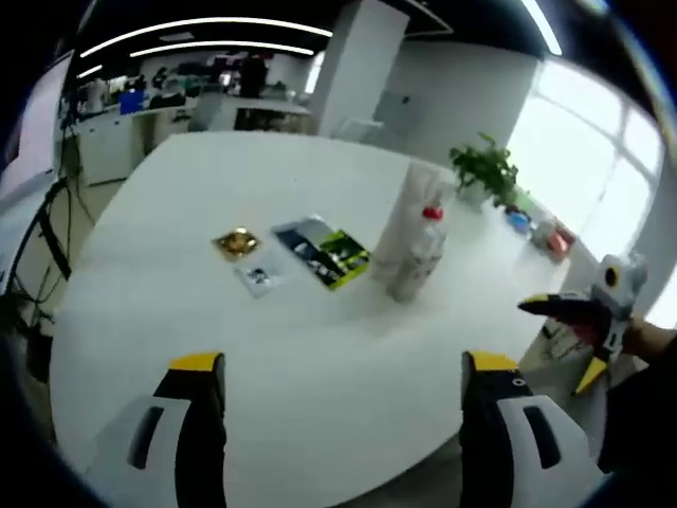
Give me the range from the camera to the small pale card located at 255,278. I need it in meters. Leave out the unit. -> 0.291
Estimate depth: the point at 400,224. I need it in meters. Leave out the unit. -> 0.291
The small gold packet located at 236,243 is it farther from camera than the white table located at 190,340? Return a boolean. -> true
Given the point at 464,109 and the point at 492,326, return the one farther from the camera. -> point at 464,109
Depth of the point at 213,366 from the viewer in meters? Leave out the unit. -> 0.081
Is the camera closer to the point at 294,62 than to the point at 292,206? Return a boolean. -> false
